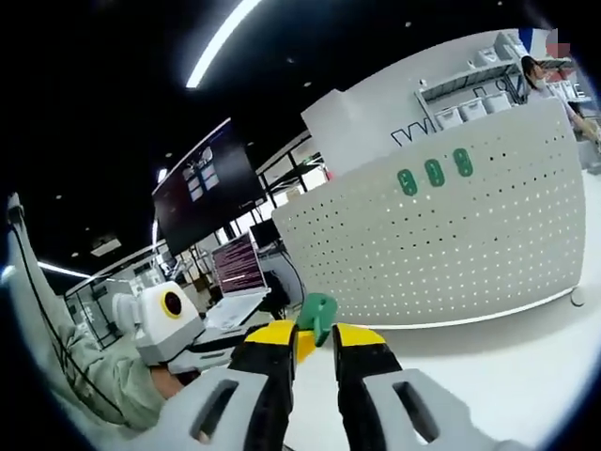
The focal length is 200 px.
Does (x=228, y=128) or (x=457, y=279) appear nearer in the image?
(x=457, y=279)

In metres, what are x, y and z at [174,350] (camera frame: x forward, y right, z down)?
(0.114, -0.115, 0.101)

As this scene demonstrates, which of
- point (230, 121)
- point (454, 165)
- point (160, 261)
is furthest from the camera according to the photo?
point (160, 261)

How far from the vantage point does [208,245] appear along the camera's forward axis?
164.88 inches

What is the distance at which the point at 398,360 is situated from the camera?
0.31 metres

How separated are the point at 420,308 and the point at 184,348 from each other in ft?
1.36

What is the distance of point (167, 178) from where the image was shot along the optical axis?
70.4 cm

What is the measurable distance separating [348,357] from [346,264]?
361mm

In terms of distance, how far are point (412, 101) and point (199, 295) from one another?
17.543 feet

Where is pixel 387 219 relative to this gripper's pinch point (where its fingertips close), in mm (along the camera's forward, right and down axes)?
(210, 124, -76)

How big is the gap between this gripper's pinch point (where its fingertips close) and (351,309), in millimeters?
381

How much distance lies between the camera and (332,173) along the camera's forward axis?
9.512 feet

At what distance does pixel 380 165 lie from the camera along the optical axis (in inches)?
12.20

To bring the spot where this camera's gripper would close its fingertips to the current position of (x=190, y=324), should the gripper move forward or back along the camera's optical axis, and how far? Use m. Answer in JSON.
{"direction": "forward", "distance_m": 0.023}

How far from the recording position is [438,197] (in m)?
0.27

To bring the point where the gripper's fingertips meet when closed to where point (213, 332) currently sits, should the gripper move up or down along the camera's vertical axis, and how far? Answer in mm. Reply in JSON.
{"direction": "down", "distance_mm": 48}

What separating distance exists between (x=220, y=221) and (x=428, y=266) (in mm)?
682

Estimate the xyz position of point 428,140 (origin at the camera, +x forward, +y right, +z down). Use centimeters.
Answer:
(24.6, 18.1, -14.0)

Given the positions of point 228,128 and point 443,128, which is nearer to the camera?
point 228,128

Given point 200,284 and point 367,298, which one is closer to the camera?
point 367,298

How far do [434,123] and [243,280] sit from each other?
2132 mm

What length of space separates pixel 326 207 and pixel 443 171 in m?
0.24

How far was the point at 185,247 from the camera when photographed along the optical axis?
76.9 cm

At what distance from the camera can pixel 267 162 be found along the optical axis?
4.43 meters

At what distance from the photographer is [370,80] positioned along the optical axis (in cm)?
217.4

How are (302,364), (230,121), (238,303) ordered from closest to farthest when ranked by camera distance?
1. (302,364)
2. (230,121)
3. (238,303)

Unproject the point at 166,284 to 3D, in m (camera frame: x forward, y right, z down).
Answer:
(0.150, -0.140, 0.051)
